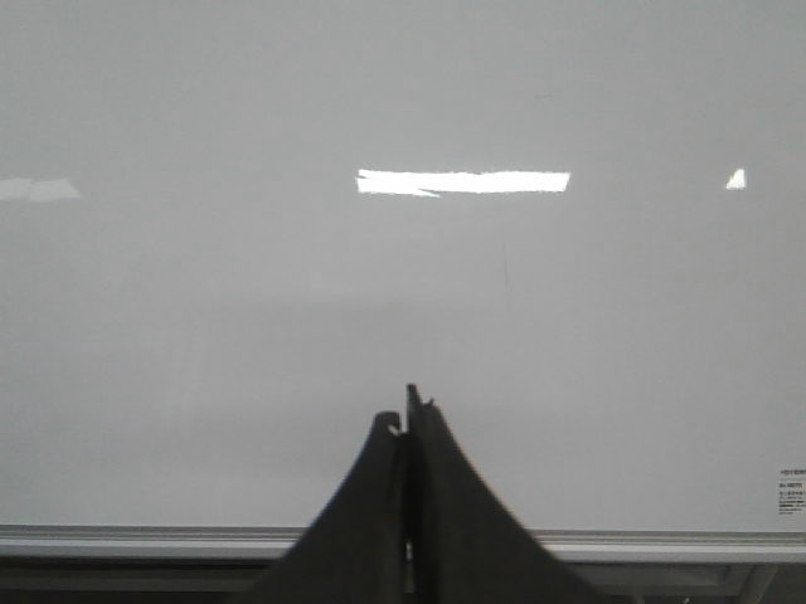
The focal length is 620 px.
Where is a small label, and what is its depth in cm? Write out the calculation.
Position in the image: (792, 488)
Edges: (791, 468), (791, 514)
Size in pixels = 514 - 468 = 46 px
Real size ≈ 2.8 cm
Distance = focal length × real size / size in pixels = 620 × 2.8 / 46 = 37.7 cm
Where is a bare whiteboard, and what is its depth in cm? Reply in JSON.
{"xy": [253, 354], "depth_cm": 36.3}
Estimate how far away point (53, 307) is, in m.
0.363
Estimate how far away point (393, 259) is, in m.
0.355
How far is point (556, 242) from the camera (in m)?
0.352
